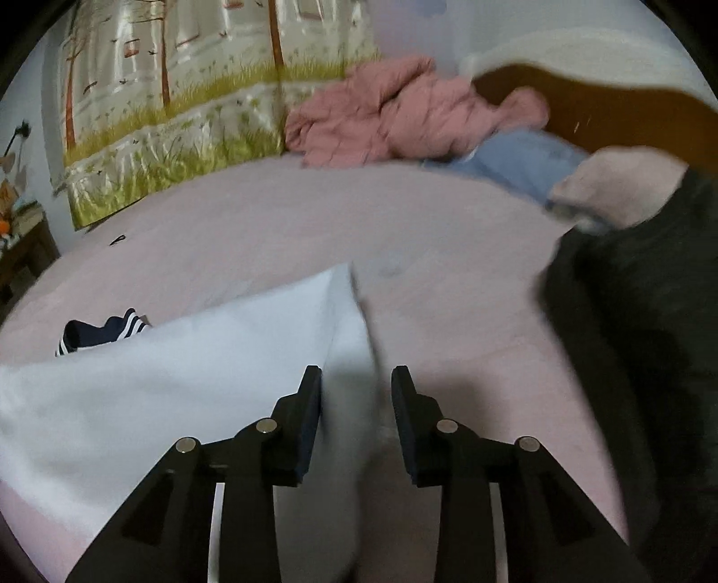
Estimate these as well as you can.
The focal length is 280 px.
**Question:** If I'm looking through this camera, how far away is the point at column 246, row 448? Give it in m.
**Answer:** About 0.064 m

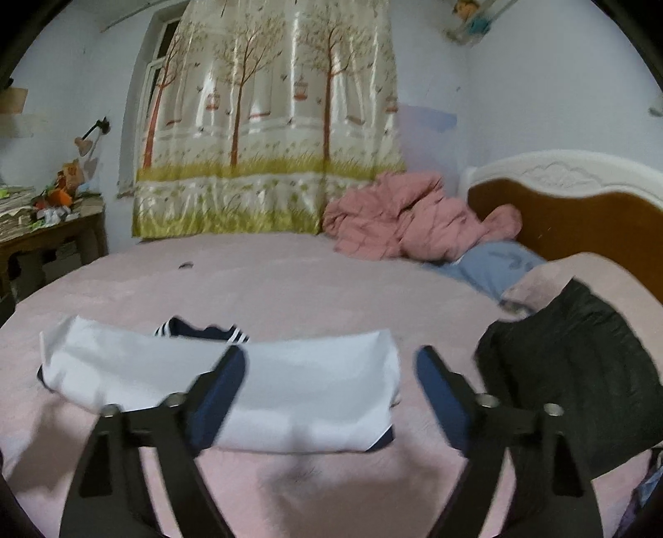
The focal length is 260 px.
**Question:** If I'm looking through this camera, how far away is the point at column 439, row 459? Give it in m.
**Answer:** About 0.208 m

